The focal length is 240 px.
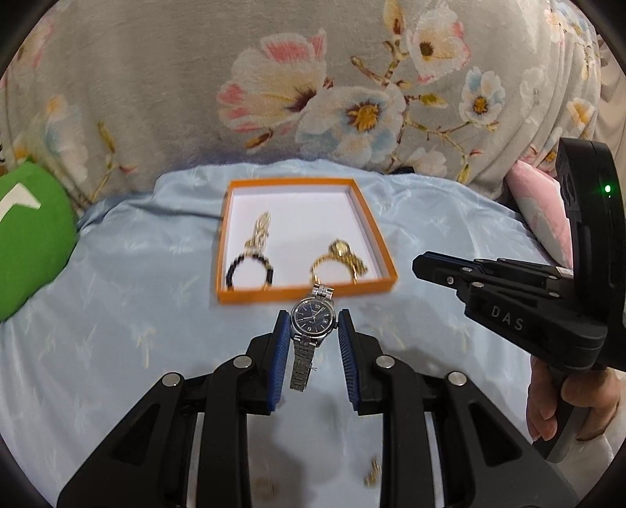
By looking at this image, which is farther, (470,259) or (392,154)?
(392,154)

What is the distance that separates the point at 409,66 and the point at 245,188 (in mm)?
375

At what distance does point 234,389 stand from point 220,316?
0.193 m

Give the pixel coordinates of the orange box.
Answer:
(305, 291)

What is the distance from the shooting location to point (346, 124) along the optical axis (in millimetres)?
396

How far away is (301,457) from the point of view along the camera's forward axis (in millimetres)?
137

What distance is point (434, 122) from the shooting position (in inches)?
16.49

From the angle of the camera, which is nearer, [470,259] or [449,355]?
[449,355]

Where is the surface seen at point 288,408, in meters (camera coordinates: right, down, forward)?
(-0.020, 0.131, 0.171)

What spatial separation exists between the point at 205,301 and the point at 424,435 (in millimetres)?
258

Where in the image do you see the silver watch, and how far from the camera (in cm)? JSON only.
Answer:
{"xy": [312, 317], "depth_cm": 12.7}

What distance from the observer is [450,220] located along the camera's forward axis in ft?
1.297

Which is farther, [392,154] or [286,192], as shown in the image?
[392,154]

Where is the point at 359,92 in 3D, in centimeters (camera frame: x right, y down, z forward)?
(8.1, -28.4, 34.7)

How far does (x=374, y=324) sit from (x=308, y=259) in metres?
0.118

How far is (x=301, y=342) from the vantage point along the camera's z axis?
0.119 metres

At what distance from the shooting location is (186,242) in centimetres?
32.2

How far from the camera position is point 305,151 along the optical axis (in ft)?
1.418

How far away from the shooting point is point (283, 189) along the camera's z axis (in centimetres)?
38.7
